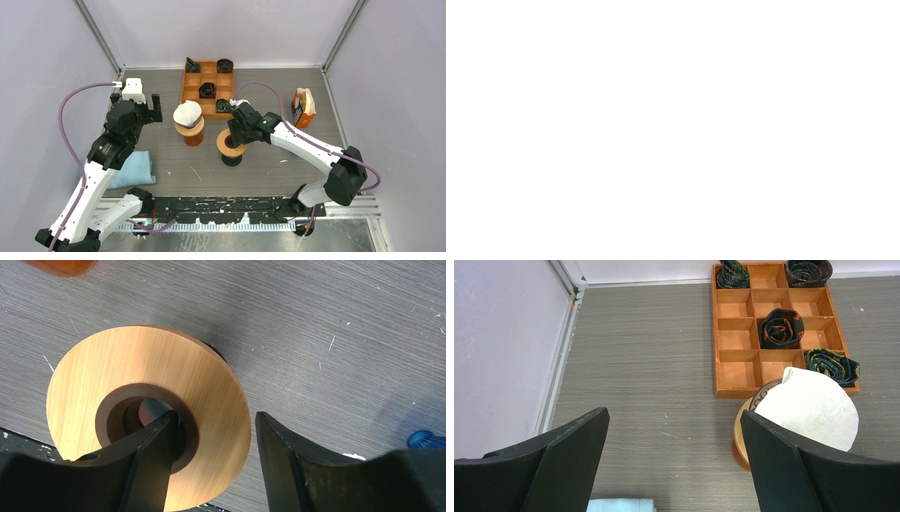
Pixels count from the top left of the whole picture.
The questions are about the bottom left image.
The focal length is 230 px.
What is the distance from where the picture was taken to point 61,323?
0.258m

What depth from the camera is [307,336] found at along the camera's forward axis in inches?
9.65

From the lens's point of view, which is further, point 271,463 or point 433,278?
point 433,278

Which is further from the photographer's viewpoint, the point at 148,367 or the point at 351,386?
the point at 351,386

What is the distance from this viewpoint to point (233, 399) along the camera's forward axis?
12.2 cm

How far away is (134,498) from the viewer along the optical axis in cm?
7.4

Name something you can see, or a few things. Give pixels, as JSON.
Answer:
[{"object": "wooden ring", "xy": [131, 365]}]

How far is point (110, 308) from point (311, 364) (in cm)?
23.1

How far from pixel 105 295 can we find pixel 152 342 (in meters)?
0.178

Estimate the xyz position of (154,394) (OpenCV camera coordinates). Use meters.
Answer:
(-0.036, 0.003, 0.122)

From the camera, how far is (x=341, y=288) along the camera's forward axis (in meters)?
0.228

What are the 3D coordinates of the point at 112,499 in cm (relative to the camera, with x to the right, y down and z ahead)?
(-3.0, 3.0, 6.2)

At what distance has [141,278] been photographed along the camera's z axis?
23.7 centimetres

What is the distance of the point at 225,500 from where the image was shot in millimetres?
324

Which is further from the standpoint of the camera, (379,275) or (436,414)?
(436,414)

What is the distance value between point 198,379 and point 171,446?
0.042 meters

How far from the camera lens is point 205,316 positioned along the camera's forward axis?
0.805ft

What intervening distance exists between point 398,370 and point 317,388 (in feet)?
0.290
